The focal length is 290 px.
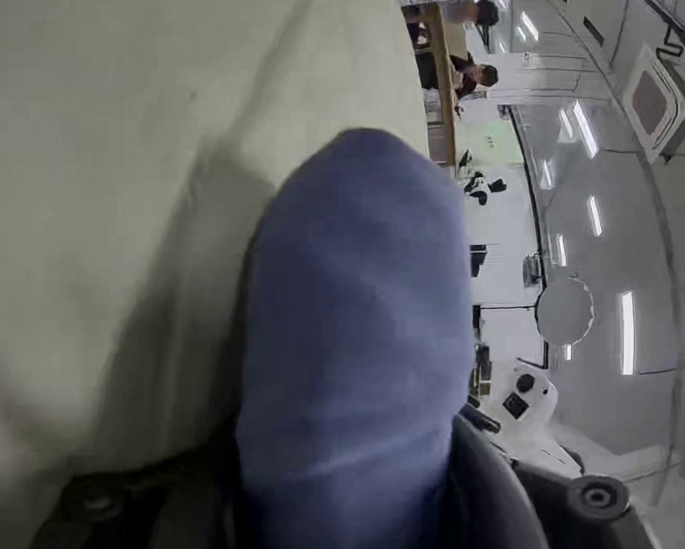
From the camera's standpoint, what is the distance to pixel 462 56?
5.306ft

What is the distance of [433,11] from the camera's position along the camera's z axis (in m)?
1.016

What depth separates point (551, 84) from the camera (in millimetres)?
4703

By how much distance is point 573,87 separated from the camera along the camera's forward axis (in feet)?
14.902

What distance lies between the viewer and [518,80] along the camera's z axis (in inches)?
193.28

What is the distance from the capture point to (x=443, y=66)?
133.4 centimetres

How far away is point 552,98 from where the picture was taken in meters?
5.035
